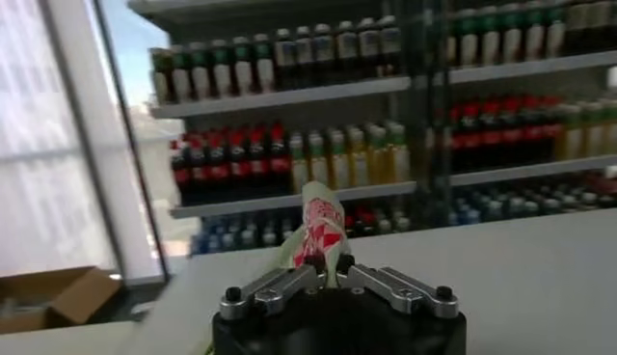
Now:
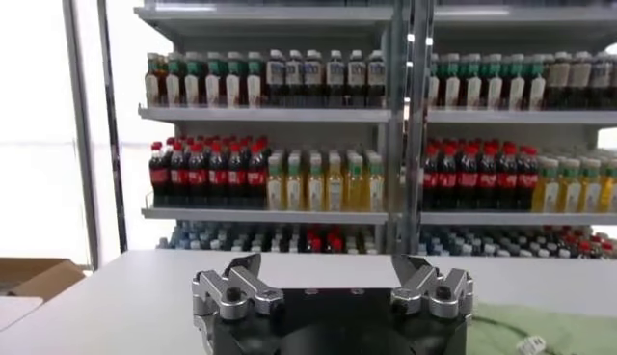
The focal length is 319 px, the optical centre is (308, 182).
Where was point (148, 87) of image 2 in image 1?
[157, 85]
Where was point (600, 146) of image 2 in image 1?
[611, 85]
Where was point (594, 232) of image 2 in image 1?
[612, 172]
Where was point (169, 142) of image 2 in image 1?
[183, 139]
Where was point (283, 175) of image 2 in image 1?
[307, 157]
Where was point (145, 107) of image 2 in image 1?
[157, 106]
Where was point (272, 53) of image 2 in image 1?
[279, 33]
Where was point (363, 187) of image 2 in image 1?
[387, 159]
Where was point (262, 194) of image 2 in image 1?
[288, 179]
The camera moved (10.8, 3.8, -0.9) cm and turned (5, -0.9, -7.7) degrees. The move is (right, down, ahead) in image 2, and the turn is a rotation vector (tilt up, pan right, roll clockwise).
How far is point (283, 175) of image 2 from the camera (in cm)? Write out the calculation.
Same point in image 1: (307, 157)
Lens distortion: small
With the camera's turn undone = (307, 157) rotated by (-5, 0.9, 7.7) degrees = (313, 185)
Parallax in x = 313 - 283 = 30 px
Pixels from centre = 313 - 308 = 5 px
Depth = (focal length * move right - pixels from centre * move ahead) / parallax = (319 * 10.8 - 5 * (-0.9)) / 30 = (3445.2 - (-4.5)) / 30 = 3449.7 / 30 = 115.0 cm
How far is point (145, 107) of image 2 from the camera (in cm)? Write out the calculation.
Same point in image 1: (157, 106)
Lens distortion: small
With the camera's turn undone = (157, 106) rotated by (-5, 0.9, 7.7) degrees = (175, 117)
Parallax in x = 175 - 145 = 30 px
Pixels from centre = 175 - 308 = -133 px
Depth = (focal length * move right - pixels from centre * move ahead) / parallax = (319 * 10.8 - (-133) * (-0.9)) / 30 = (3445.2 - 119.7) / 30 = 3325.5 / 30 = 110.8 cm
